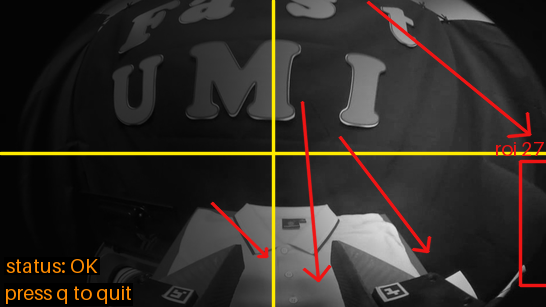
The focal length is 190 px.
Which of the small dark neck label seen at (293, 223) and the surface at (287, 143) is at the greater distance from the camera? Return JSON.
{"value": "surface at (287, 143)"}
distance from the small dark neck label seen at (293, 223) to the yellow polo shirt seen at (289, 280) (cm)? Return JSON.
{"value_cm": 11.6}
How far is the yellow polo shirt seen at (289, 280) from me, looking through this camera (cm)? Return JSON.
{"value_cm": 17.2}
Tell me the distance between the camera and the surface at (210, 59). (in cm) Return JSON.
{"value_cm": 54.6}
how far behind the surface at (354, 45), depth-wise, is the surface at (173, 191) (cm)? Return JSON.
{"value_cm": 19.4}
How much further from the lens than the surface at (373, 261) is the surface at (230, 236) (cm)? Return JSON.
{"value_cm": 15.4}
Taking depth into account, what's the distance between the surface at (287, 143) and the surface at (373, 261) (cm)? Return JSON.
{"value_cm": 57.8}
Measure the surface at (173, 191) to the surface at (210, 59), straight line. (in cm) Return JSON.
{"value_cm": 62.6}
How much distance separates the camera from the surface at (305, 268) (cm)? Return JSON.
{"value_cm": 18.9}
